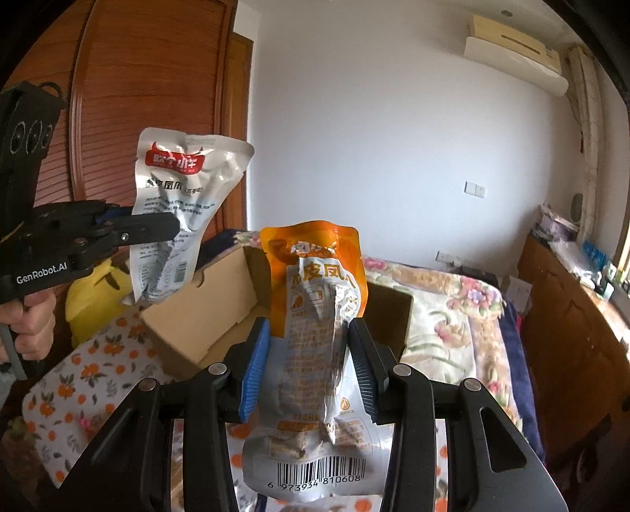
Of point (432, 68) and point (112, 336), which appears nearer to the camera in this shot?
point (112, 336)

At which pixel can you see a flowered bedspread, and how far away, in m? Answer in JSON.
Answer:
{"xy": [445, 315], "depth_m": 0.863}

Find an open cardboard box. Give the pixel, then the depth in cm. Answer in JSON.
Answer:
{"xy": [221, 299], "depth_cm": 38.4}

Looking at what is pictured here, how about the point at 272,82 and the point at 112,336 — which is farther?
the point at 272,82

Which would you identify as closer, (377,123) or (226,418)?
(226,418)

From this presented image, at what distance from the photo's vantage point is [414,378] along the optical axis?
0.224ft

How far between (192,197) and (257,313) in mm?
346

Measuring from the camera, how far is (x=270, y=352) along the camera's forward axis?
0.11 meters

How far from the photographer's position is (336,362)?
0.10 meters

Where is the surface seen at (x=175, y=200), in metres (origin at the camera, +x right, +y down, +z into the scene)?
(-0.084, -0.037, 0.132)

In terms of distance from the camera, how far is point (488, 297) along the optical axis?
92.4 cm

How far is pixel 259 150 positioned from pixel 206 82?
1.23 meters

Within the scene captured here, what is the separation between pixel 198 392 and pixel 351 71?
2042 mm

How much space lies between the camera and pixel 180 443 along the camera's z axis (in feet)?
0.69

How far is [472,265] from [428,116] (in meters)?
1.22

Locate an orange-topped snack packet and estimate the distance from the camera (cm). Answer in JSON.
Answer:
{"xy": [315, 355], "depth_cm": 10.2}

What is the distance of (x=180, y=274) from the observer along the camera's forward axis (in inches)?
6.85

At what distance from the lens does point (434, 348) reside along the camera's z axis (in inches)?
27.81

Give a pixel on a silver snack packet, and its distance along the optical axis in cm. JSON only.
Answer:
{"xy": [177, 209], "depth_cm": 13.6}

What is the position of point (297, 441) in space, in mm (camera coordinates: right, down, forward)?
(-5, 72, 77)

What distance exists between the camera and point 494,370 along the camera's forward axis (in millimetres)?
578
